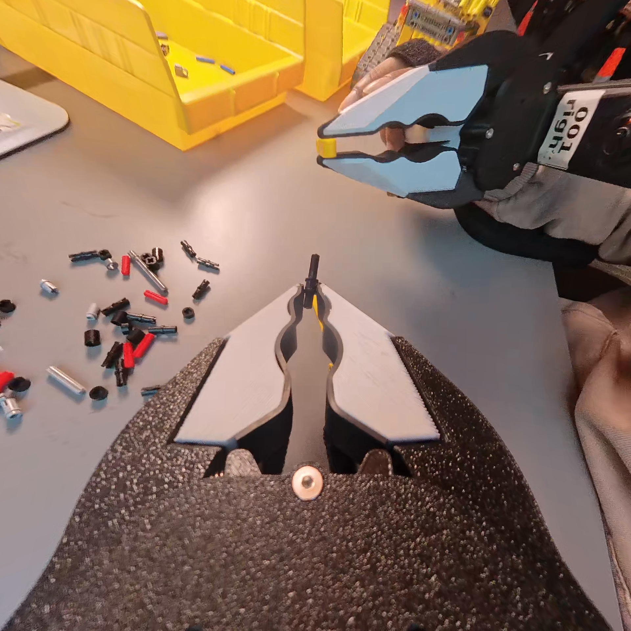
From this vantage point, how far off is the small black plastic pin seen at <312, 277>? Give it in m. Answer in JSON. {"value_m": 0.142}
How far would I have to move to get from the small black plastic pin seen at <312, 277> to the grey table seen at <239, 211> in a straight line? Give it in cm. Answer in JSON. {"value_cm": 14.4}
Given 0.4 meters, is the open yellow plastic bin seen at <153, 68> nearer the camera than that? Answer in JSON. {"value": true}
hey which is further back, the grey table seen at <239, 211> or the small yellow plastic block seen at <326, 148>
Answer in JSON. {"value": "grey table"}
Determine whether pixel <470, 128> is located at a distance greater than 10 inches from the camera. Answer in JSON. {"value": false}
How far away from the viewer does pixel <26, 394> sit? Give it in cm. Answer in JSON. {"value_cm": 14.2}
